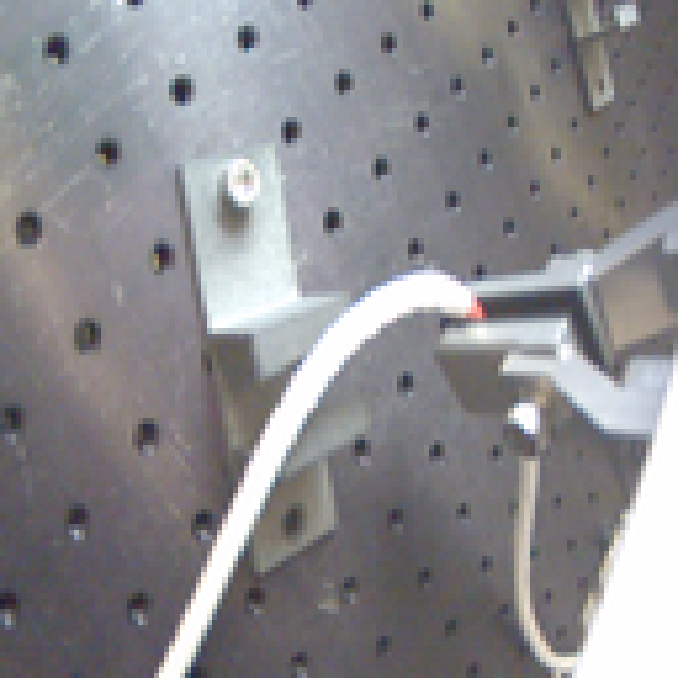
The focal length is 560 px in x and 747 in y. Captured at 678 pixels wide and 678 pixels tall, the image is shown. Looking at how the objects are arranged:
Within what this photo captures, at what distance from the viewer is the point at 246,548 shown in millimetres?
147

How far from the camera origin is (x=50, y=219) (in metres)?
0.115

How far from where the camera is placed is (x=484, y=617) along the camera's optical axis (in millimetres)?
210

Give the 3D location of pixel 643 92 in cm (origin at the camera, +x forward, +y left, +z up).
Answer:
(30.5, -18.9, 11.9)

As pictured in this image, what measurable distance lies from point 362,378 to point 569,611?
0.164 meters

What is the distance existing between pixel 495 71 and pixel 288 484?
0.482 feet

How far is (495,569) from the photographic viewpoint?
213mm

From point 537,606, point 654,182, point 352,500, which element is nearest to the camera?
point 352,500

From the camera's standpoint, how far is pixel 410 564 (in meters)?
0.184

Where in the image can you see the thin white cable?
[299,399]

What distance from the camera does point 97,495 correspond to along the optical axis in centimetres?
12.3

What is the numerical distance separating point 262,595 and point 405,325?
0.256ft

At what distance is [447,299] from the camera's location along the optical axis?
0.126m

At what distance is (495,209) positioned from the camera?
8.22 inches

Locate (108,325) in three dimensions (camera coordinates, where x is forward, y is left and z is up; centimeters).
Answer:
(12.4, 5.6, 0.3)

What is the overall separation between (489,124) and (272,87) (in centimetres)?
9.7

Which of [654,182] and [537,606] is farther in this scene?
[654,182]
